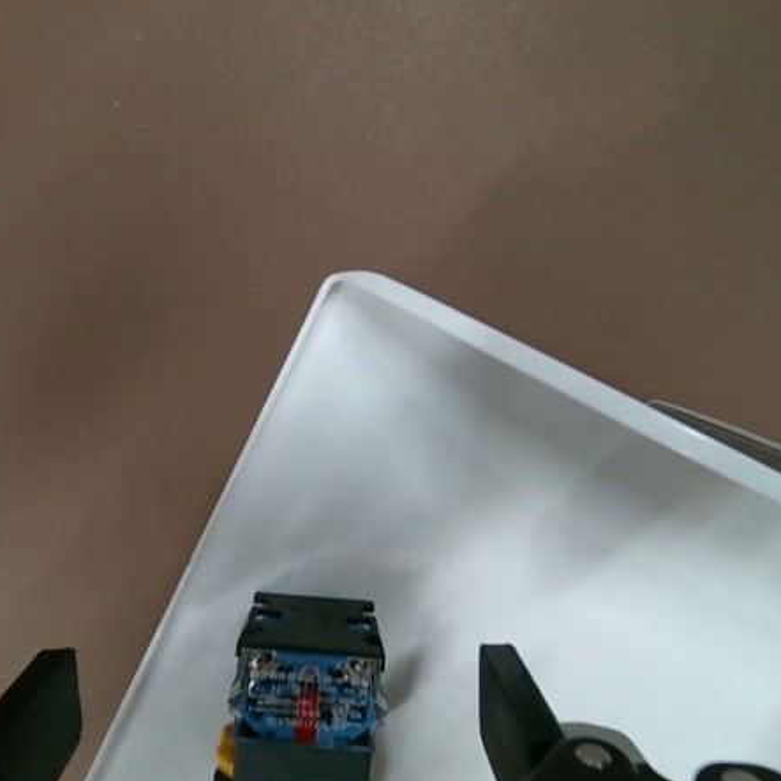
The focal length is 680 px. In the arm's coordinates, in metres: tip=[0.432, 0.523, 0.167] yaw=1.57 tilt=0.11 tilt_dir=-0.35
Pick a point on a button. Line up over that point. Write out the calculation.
Button: pixel (305, 699)
Spot straight below the gripper: (278, 658)
Gap right in the picture ≈ 0.007 m
Gap up in the picture ≈ -0.005 m
Picture right, in the arm's axes = (cos(yaw), sin(yaw)) = (cos(1.57), sin(1.57)) = (0.001, 1.000)
Picture up, in the arm's axes = (-sin(yaw), cos(yaw)) = (-1.000, 0.001)
Move = gap right * picture right + gap up * picture up = 0.007 * (0.001, 1.000) + (-0.005) * (-1.000, 0.001) = (0.005, 0.007) m
New position = tip + move = (0.432, 0.523) + (0.005, 0.007) = (0.437, 0.530) m
Length of the move = sqrt(0.005^2 + 0.007^2) = 0.009 m
Already lined up (within 0.02 m)? 0.009 < 0.02, so yes
